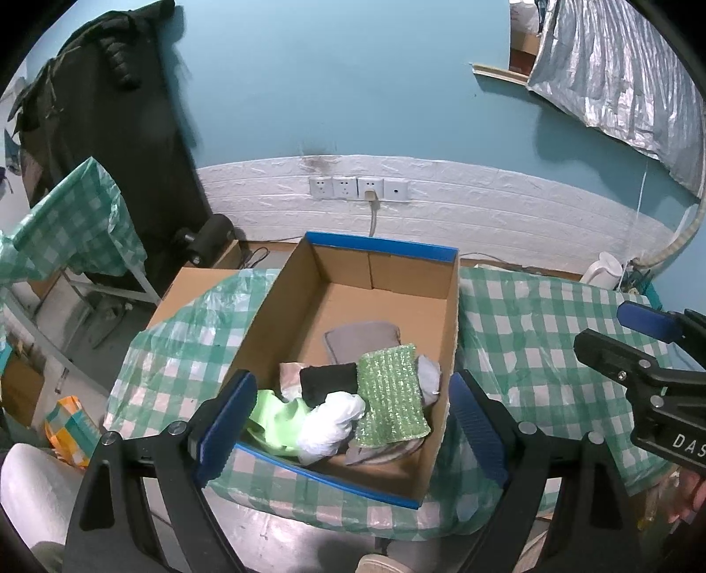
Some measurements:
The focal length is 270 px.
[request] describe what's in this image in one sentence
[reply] A wrist or gripper camera view of an open cardboard box holding several bunched-up cloths, set on a table with a green and white checked cover against a blue and white wall.
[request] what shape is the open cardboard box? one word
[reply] Rectangular
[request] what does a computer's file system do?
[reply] It organizes how data is stored, named and retrieved on a storage device.
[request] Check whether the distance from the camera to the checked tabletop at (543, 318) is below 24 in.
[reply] yes
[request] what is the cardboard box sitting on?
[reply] It's on a table covered with a green and white checked cloth.
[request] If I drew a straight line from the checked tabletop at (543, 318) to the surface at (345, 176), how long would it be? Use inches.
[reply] 28.6 in
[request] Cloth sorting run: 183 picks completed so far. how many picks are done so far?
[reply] 183 picks
